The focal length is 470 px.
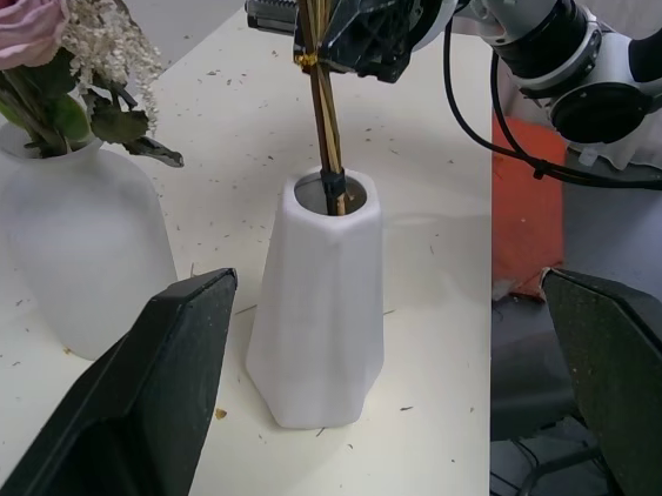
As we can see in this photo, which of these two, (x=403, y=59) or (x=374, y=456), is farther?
(x=374, y=456)

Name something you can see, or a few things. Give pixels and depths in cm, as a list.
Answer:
- rounded bottle vase (79, 241): 22.1 cm

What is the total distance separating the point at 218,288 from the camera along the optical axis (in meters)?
0.096

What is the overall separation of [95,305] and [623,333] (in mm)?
248

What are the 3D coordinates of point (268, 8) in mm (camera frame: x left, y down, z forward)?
(25, -97, 186)

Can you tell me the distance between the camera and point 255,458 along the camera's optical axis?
0.242 m

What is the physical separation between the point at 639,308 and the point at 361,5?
0.114 metres

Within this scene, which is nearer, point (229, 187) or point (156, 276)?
point (156, 276)

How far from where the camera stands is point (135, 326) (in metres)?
0.073

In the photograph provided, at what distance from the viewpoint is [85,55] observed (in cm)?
14.6

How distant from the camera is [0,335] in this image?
0.915 ft

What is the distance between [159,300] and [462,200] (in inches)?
14.40

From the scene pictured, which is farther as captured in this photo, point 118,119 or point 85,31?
point 118,119

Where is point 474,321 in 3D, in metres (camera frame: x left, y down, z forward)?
(-0.099, 0.051, 0.317)

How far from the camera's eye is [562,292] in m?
0.090

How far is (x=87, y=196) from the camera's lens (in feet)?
0.702

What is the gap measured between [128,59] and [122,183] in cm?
8.8

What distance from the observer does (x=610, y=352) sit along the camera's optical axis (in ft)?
0.251
